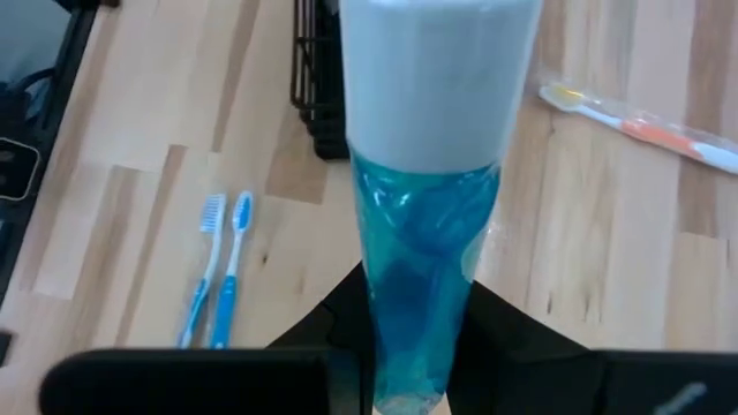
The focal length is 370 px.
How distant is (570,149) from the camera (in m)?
0.287

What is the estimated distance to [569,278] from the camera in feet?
0.897

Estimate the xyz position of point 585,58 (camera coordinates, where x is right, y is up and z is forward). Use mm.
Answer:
(173, 121, 296)

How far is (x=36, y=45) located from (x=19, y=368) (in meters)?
0.269

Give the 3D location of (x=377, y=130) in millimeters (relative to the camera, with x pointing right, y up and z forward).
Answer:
(1, 9, 41)

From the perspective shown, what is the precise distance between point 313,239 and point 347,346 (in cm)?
23.1

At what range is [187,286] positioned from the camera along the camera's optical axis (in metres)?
0.285

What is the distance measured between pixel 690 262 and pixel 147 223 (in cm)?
41.4

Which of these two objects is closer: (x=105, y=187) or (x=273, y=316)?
(x=273, y=316)

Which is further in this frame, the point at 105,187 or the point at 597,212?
the point at 105,187

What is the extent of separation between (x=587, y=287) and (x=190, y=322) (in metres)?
0.293

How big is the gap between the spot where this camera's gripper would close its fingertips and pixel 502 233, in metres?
0.193

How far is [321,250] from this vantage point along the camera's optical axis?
0.935 ft

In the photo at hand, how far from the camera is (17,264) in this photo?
0.295 meters

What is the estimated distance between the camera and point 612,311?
0.269 meters

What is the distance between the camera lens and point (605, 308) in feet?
0.883

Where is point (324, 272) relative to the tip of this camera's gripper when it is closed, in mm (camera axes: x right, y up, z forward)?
(-45, -29, 173)

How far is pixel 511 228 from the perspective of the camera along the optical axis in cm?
28.1

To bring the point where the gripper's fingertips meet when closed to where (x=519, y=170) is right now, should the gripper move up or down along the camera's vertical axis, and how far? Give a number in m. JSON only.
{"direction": "up", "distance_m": 0.049}

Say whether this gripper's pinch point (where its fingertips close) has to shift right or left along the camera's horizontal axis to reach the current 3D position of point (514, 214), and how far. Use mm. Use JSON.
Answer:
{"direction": "right", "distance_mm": 99}

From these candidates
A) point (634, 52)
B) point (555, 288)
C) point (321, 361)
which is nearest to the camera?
point (321, 361)

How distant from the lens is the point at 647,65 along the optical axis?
293 millimetres

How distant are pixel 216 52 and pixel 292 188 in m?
0.136

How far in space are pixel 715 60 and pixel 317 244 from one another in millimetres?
343

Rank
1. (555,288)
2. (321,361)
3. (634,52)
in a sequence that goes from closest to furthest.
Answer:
(321,361) < (555,288) < (634,52)

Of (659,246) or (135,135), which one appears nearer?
(659,246)

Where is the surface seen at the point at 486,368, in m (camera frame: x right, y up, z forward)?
(0.020, -0.027, 0.064)
